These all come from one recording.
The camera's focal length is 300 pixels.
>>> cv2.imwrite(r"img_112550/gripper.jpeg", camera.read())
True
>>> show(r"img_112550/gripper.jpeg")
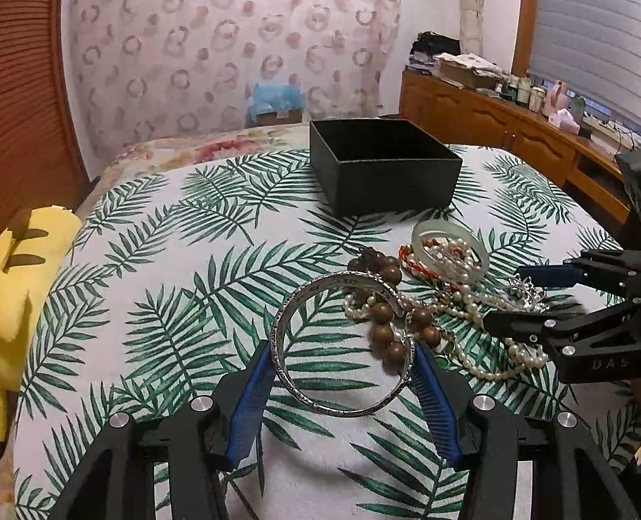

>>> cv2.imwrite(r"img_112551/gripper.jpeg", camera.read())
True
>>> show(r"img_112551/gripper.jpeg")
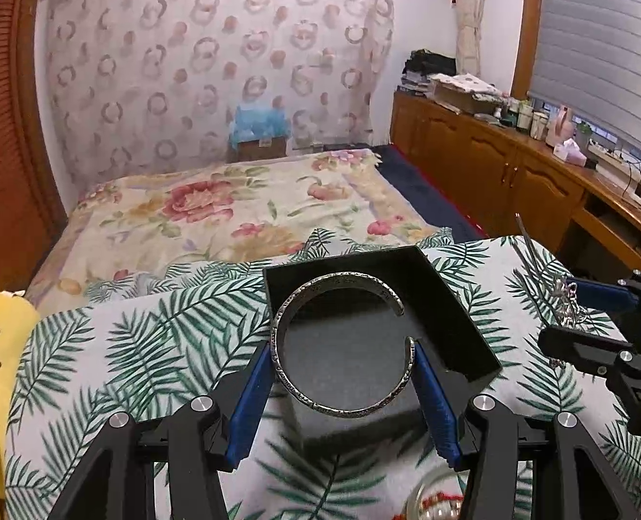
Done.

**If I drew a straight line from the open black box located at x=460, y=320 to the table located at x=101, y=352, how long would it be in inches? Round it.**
12 inches

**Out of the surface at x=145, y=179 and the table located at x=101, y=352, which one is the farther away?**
The surface at x=145, y=179

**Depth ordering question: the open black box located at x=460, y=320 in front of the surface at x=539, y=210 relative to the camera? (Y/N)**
Y

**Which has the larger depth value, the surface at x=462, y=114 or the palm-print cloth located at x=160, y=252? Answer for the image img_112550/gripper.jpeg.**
The surface at x=462, y=114

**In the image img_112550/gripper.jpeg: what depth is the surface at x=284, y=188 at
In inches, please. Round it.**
12 inches

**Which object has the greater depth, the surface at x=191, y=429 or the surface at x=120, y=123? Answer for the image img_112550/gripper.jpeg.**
The surface at x=120, y=123

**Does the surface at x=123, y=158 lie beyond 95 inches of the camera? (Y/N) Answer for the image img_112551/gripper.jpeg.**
N

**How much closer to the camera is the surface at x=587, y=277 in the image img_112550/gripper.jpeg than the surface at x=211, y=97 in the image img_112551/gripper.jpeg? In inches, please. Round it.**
56 inches

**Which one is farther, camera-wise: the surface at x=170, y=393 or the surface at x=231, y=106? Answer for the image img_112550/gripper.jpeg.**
The surface at x=231, y=106

